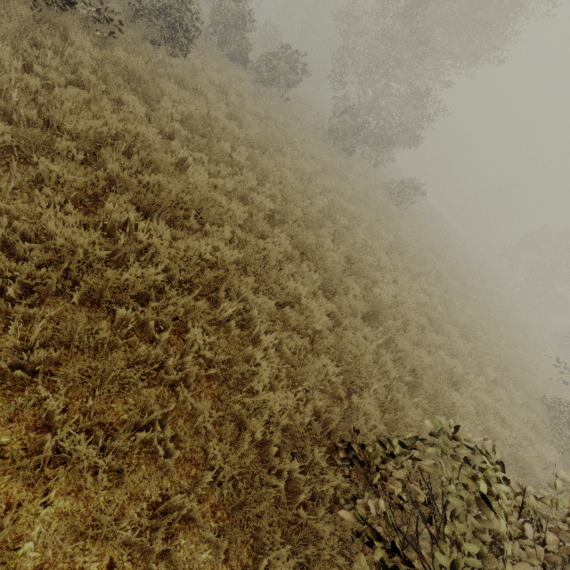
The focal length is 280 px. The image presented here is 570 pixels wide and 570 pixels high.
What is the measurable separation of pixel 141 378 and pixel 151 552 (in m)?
1.55

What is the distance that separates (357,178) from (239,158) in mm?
11687

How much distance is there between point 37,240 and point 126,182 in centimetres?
165

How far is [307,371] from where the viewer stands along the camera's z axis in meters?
4.57

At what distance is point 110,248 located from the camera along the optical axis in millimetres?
3986

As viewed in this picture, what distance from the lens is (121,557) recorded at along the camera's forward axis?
93.0 inches

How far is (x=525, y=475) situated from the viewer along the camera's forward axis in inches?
261

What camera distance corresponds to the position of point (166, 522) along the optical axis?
243cm

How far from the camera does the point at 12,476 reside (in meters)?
2.28

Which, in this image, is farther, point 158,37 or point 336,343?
point 158,37

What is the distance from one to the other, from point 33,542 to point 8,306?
2.14m

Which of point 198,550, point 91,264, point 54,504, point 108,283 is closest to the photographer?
point 54,504

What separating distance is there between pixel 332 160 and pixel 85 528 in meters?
16.0

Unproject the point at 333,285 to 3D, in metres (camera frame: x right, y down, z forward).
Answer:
(1.12, 0.01, 6.58)

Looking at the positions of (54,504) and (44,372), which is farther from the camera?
(44,372)

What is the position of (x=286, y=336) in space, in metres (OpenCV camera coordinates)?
(0.02, 0.86, 4.77)

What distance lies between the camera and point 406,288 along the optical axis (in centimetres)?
983

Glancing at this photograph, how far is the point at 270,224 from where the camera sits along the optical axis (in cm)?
764

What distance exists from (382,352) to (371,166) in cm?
2185

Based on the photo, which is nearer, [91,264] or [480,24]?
[91,264]

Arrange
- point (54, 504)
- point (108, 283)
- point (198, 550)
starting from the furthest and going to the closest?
point (108, 283)
point (198, 550)
point (54, 504)

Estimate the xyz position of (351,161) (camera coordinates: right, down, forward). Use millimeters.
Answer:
(4416, -8210, 18969)
